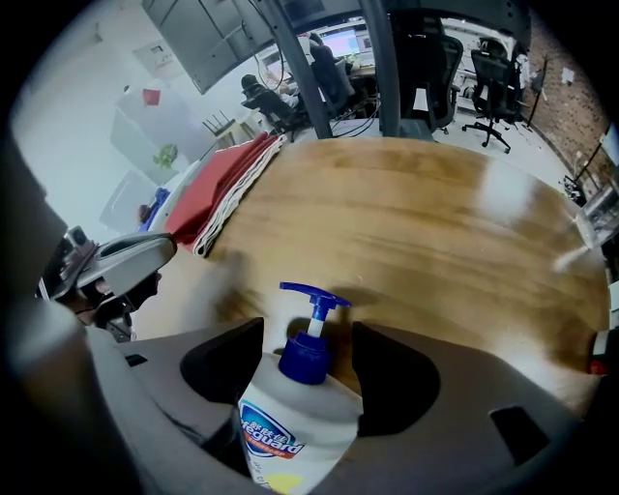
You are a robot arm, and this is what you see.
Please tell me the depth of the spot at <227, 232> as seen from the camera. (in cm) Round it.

I'd say 23 centimetres.

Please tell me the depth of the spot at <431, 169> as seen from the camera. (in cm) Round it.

I'd say 15 centimetres.

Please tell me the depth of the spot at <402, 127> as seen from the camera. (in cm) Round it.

I'd say 42 centimetres.

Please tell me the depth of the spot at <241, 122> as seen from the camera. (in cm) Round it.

I'd say 120 centimetres.

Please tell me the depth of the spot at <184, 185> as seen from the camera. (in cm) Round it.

I'd say 59 centimetres.

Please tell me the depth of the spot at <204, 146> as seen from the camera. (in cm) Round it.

I'd say 109 centimetres.

